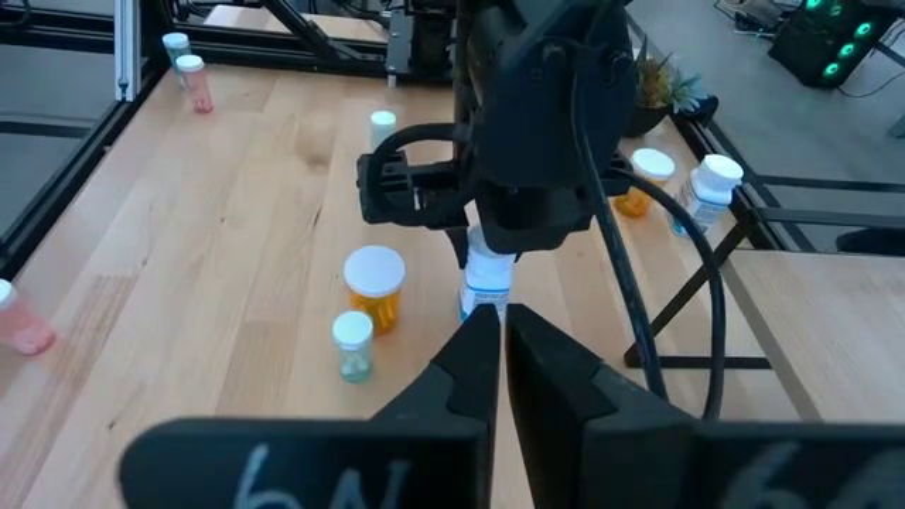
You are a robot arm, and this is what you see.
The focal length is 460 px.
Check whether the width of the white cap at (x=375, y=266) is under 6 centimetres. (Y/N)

Y

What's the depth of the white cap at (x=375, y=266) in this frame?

34 centimetres

